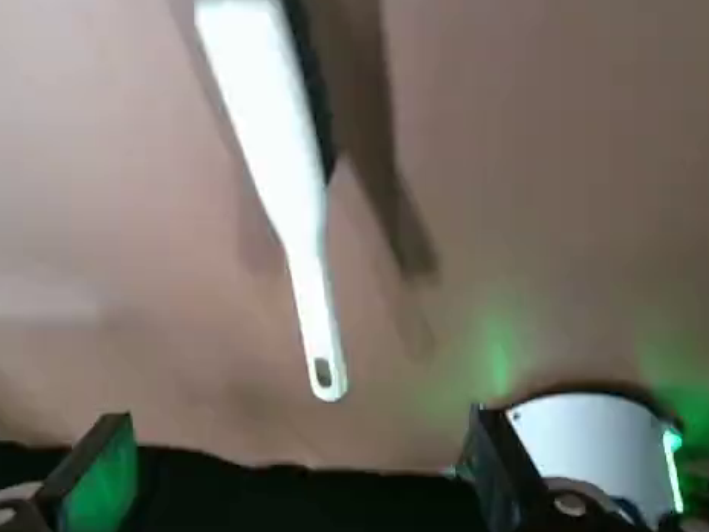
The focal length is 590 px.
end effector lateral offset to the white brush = Left by 4 cm.
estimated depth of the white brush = 26 cm.
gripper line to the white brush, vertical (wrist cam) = Up by 13 cm.
